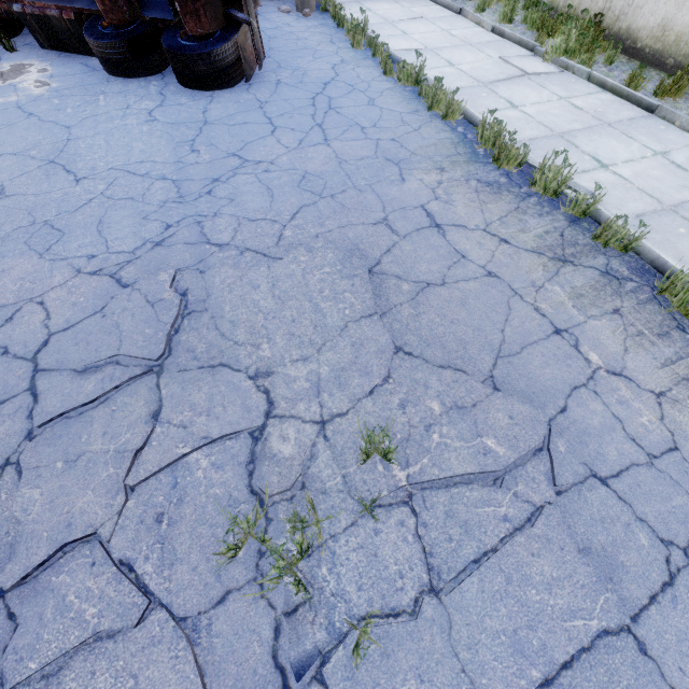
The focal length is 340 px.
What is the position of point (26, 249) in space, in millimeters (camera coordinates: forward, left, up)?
(3670, 3389, 1015)

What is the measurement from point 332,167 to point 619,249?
3.58m

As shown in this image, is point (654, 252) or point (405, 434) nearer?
point (405, 434)

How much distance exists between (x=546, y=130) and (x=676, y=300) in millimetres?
3551

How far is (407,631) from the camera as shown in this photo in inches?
75.5

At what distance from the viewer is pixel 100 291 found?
3352 millimetres

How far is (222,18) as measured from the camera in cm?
569

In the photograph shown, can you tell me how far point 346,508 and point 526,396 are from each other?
169cm

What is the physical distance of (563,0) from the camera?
8.12 meters

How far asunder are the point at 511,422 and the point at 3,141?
742 cm

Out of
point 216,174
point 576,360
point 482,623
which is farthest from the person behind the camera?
point 216,174

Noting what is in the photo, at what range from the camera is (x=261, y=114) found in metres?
5.52

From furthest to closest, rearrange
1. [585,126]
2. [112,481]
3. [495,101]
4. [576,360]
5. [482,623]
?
[495,101] → [585,126] → [576,360] → [112,481] → [482,623]

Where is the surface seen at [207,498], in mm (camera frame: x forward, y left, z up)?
(2277, 907, -1021)

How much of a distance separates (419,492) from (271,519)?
99cm

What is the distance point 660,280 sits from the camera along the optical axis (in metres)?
3.55

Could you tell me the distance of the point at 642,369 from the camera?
2945 mm

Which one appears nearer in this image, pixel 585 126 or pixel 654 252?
pixel 654 252

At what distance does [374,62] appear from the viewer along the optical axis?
6.87 metres

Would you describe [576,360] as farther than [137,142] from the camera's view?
No

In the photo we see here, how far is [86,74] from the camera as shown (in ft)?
20.7

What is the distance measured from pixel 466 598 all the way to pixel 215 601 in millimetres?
1464

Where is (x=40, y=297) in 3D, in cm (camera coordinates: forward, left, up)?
(329, 291, 45)
